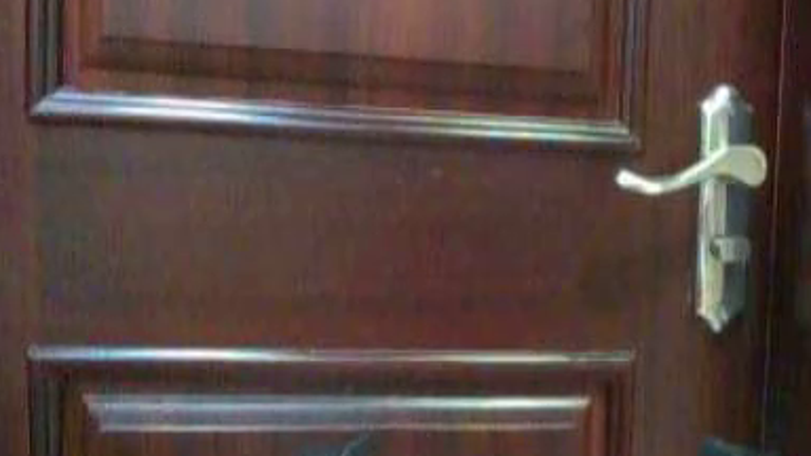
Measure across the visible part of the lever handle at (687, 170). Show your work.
True size ≈ 11.8 cm
Edge pixels: (617, 177), (766, 164)
Size in pixels = √((766 - 617)² + (177 - 164)²) = 150 px
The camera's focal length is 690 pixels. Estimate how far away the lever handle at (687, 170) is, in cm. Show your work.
Distance = focal length × true size / size in pixels = 690 × 11.8 / 150 = 54.3 cm
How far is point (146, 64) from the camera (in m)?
0.501
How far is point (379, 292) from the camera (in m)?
0.535
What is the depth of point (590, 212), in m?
0.556
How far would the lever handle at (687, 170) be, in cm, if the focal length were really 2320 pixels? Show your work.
Distance = focal length × true size / size in pixels = 2320 × 11.8 / 150 = 182.5 cm
